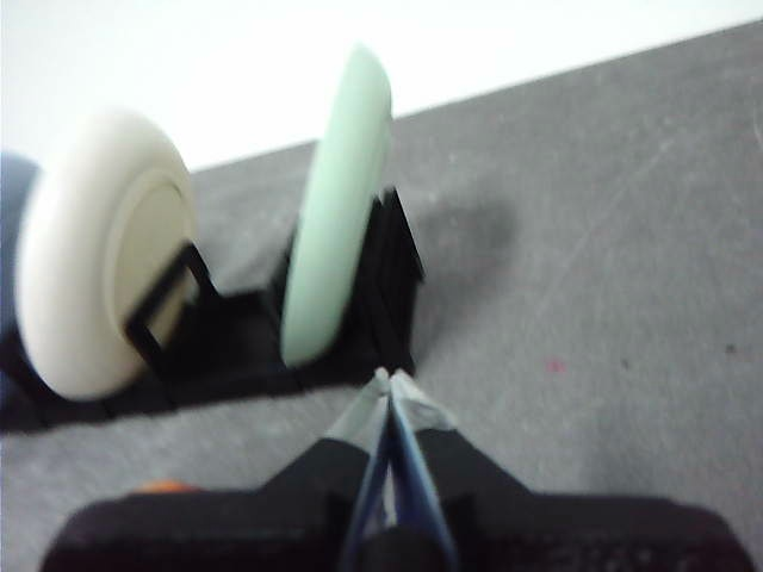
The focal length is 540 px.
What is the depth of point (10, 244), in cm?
37.5
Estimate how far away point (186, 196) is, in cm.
41.6
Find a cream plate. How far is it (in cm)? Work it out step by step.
Pixel: (103, 250)
Edge pixels: (46, 384), (149, 120)
Size in pixels = sqrt((149 - 46)^2 + (384 - 120)^2) = 283 px
True size ≈ 17.8 cm
Distance = focal length * true size / size in pixels = 540 * 17.8 / 283 = 34.0 cm
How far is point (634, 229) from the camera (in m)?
0.39
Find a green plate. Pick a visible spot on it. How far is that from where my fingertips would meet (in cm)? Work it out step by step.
Where the fingertips would meet: pixel (390, 387), depth ≈ 13.4 cm
Green plate: pixel (340, 197), depth ≈ 25.5 cm
Forward = object depth - fingertip depth = 25.5 - 13.4 = 12.1 cm
Right of the fingertips ≈ -2.4 cm
Down from the fingertips ≈ -6.7 cm
Distance = sqrt(forward^2 + right^2 + down^2) = sqrt(12.1^2 + (-2.4)^2 + (-6.7)^2) = 14.0 cm
